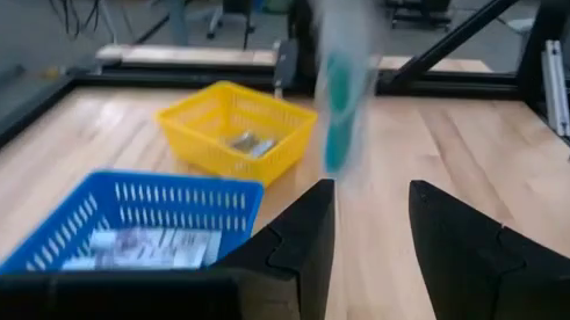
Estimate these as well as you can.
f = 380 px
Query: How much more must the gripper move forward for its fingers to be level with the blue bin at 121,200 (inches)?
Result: 7.7
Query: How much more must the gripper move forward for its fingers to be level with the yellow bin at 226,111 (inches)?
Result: 14.9
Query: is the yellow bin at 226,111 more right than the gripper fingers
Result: no
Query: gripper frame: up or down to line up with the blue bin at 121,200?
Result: down
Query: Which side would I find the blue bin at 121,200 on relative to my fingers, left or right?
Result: left
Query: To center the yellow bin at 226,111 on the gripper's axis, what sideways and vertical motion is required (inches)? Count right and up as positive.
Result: (-6.3, -3.4)
